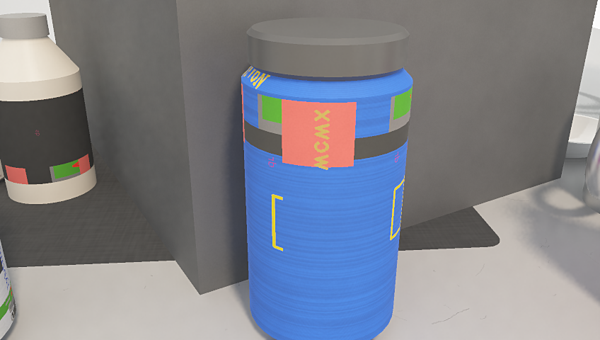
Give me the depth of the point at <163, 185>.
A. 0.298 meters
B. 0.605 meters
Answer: A. 0.298 meters
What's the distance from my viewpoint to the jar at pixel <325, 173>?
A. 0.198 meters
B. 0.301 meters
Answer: A. 0.198 meters
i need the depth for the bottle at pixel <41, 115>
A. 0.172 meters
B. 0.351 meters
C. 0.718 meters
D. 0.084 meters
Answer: B. 0.351 meters
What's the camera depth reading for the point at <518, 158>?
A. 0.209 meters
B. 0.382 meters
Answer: B. 0.382 meters
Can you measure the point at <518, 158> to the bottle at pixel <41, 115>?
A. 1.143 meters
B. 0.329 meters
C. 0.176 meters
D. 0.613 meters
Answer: B. 0.329 meters
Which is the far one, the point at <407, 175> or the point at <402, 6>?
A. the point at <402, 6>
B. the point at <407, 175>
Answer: B. the point at <407, 175>
